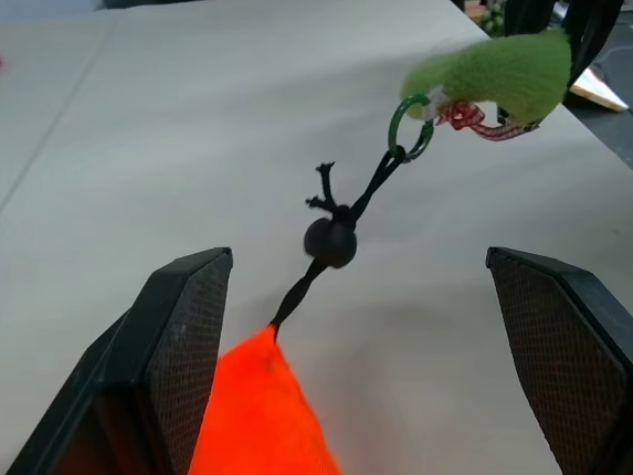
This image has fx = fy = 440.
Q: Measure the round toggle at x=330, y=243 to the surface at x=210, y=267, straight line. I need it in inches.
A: 2.7
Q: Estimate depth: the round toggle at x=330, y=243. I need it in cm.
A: 15.0
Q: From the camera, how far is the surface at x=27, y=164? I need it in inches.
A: 12.3
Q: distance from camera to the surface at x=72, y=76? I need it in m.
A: 0.424
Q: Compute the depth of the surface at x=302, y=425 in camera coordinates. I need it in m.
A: 0.147
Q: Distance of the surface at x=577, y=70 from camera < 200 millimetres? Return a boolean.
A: True
